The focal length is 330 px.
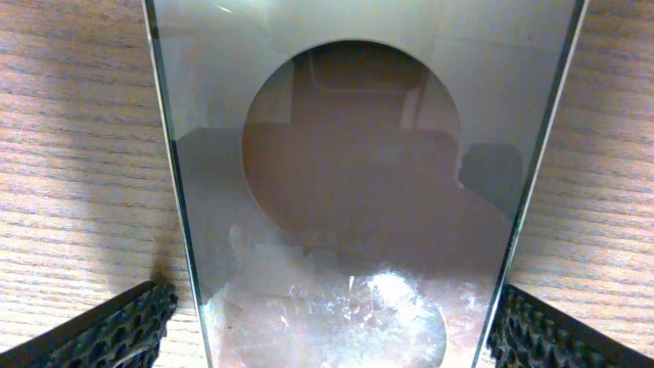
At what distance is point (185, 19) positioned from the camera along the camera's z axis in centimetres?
6.7

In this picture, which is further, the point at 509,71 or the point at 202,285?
the point at 202,285

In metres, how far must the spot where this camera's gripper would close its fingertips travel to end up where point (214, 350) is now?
0.040

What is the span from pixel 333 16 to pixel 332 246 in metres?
0.054

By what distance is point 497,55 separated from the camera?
6.9 centimetres

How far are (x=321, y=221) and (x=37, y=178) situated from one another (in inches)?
2.83

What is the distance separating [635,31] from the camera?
2.67 inches

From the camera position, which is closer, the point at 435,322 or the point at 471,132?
the point at 471,132

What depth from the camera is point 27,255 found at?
0.091 metres

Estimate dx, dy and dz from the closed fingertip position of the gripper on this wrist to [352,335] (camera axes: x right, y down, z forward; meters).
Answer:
(0.007, 0.011, 0.003)

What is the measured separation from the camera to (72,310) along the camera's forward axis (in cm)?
9.9

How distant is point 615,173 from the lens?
0.080 metres

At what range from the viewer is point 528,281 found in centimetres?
9.3

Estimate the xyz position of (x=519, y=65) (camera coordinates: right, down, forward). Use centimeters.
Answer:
(4.0, -2.5, 7.0)

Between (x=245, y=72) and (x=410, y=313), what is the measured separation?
77 mm

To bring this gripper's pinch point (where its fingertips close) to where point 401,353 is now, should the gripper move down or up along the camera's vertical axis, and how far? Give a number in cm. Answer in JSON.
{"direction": "down", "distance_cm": 1.7}

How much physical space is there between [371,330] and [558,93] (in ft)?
0.255

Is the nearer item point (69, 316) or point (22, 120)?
point (22, 120)

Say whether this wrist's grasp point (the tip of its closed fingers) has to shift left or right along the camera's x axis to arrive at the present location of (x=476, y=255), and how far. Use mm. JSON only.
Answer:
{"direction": "right", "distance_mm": 40}

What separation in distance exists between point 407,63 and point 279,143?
0.033 m

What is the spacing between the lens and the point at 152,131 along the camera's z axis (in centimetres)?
7.7

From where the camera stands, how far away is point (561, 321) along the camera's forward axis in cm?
7.2

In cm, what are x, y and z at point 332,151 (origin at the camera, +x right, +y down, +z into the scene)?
(0.1, -0.8, 7.7)

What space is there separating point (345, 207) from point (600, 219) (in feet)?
0.218

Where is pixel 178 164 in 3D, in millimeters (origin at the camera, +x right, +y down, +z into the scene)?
(-37, -5, 80)
